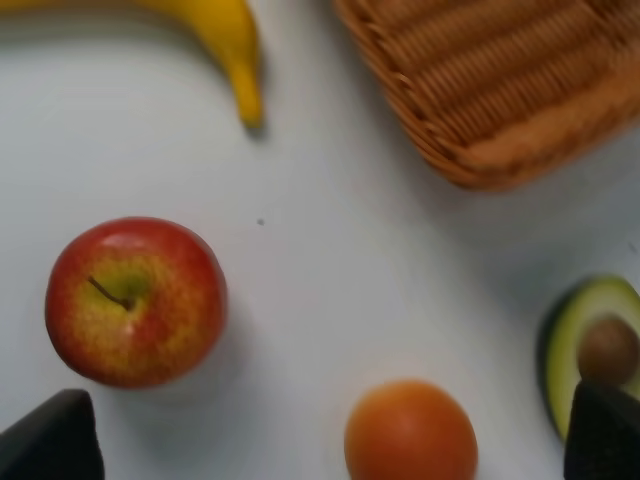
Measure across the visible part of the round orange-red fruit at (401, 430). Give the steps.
Actual span ≈ 6.5 cm
Edges: (346, 430), (473, 430)
Span in pixels = 473 − 346 = 127 px
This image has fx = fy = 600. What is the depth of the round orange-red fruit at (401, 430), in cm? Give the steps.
Depth = focal length × actual span ÷ span in pixels = 600 × 6.5 ÷ 127 = 30.7 cm
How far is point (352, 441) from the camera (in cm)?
30.5
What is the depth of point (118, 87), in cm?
34.5
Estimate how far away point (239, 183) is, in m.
0.349
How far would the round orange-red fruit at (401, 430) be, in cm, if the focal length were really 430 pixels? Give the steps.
Depth = focal length × actual span ÷ span in pixels = 430 × 6.5 ÷ 127 = 22.0 cm
